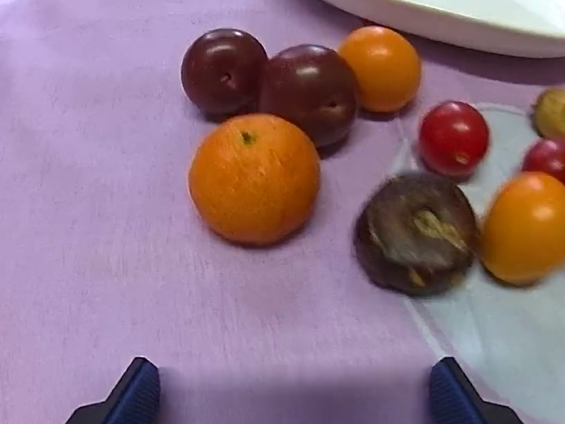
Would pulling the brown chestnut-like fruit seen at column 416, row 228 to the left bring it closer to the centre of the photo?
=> yes
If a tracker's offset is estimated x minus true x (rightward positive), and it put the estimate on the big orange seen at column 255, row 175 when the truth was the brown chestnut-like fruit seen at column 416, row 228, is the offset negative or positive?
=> negative
